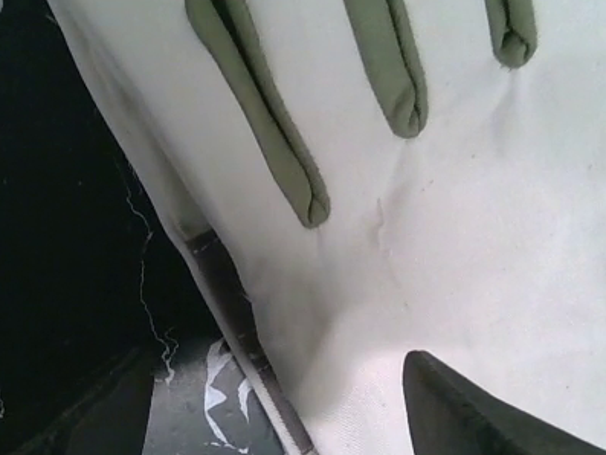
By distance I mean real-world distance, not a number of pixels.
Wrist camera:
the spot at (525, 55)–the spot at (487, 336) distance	8.1 centimeters.
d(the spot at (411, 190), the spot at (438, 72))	3.1 centimeters.
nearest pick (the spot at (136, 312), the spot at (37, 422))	The spot at (37, 422).
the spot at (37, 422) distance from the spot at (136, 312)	6.9 centimeters.
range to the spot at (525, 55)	16.6 centimeters.
